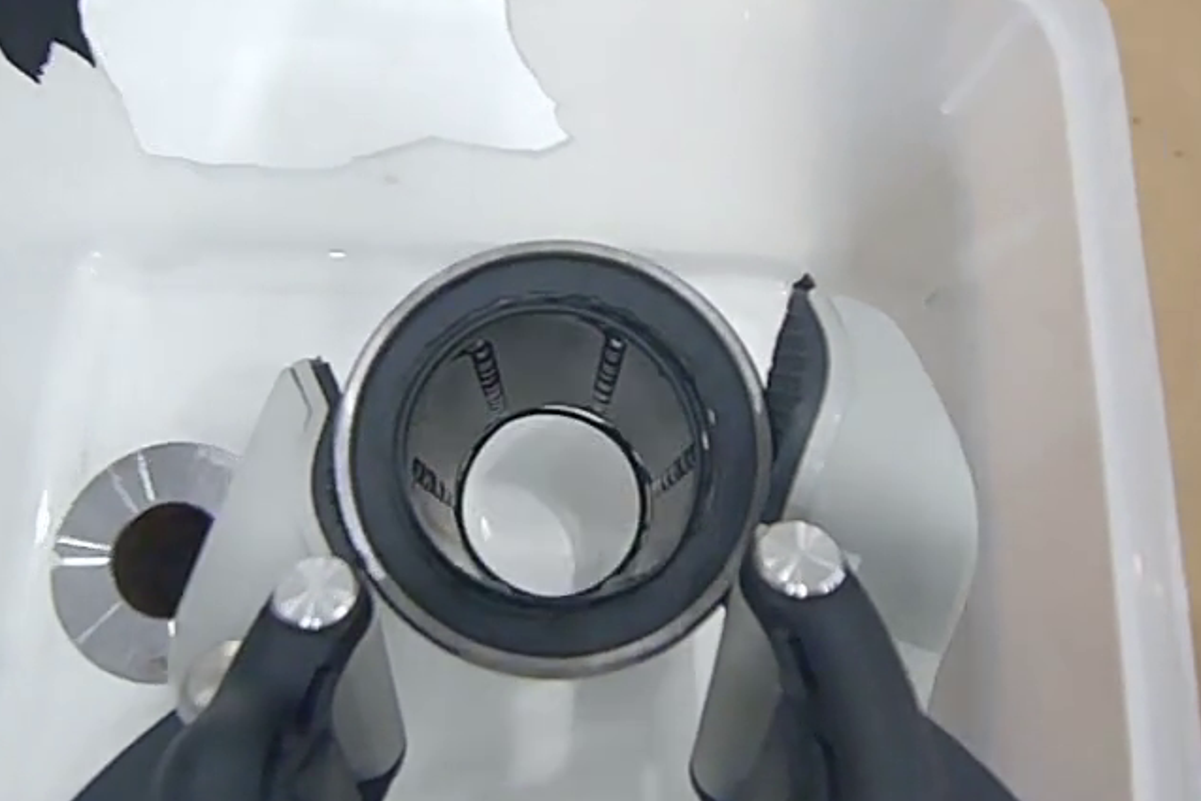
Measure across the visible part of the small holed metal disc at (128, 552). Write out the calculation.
Physical size ≈ 3.5 cm
Opposite edges: (93, 662), (164, 443)
Size in pixels = √((164 − 93)² + (662 − 443)²) = 230 px
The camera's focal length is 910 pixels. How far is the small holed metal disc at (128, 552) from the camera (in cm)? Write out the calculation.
Depth = focal length × physical size / size in pixels = 910 × 3.5 / 230 = 13.8 cm
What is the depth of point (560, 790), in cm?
18.1
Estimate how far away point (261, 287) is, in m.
0.21
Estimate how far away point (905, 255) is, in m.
0.16
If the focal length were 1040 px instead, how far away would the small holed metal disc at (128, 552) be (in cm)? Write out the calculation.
Depth = focal length × physical size / size in pixels = 1040 × 3.5 / 230 = 15.8 cm
